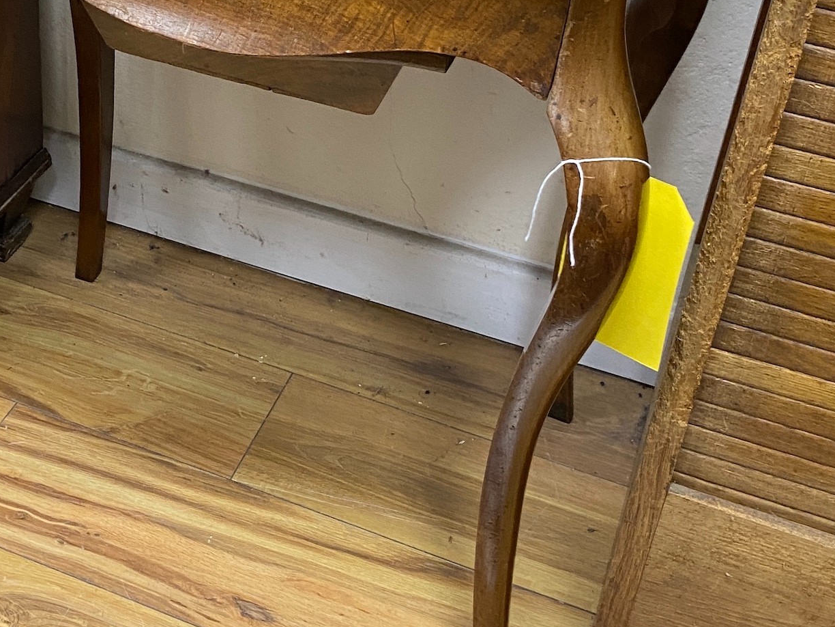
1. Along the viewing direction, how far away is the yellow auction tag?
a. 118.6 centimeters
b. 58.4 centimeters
a.
